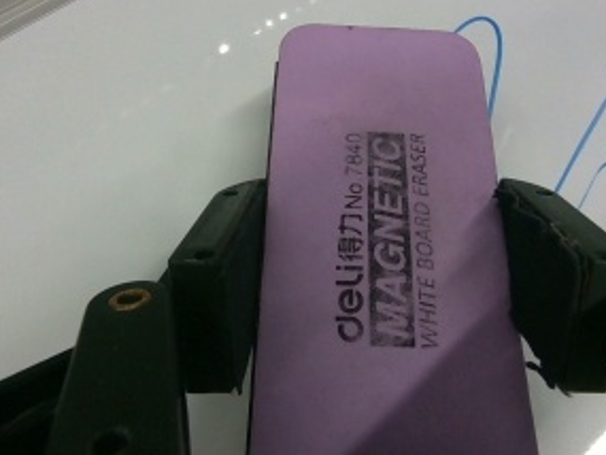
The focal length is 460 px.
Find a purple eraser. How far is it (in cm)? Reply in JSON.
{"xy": [390, 375], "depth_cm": 7.6}
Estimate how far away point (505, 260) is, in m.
0.086
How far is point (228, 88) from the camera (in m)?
0.148
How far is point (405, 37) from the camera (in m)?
0.105
